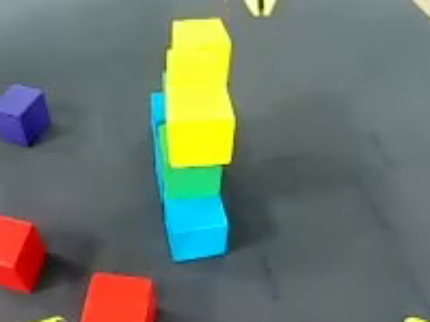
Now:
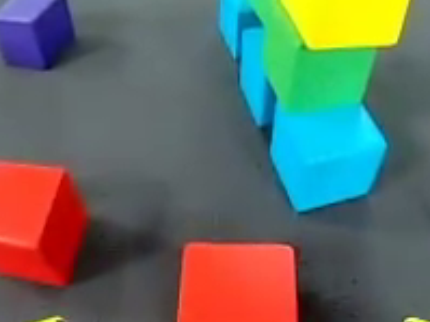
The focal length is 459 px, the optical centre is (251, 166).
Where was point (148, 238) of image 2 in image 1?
[81, 269]
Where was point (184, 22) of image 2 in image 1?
[128, 117]
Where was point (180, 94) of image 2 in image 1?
[115, 174]
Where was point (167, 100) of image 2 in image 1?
[106, 178]
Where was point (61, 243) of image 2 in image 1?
[27, 266]
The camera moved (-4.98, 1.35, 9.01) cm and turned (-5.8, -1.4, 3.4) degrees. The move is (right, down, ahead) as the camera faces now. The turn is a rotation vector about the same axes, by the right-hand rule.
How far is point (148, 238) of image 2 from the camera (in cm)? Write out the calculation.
Same point in image 1: (81, 269)
Lens distortion: too large to triangulate
Depth ≈ 15.5 cm
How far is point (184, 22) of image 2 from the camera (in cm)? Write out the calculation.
Same point in image 1: (128, 117)
Lens distortion: too large to triangulate
Depth ≈ 23.6 cm
